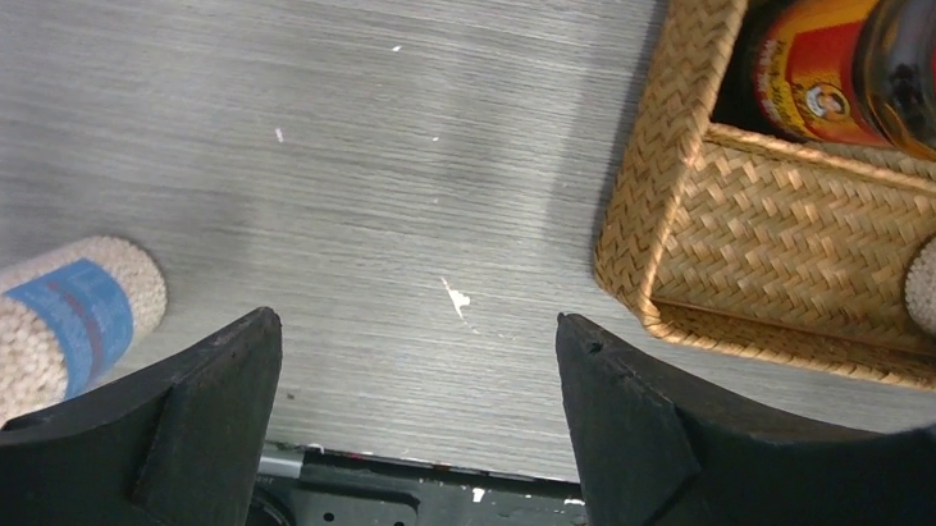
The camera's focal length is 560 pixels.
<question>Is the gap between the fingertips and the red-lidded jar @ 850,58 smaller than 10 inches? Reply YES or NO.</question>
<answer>YES.</answer>
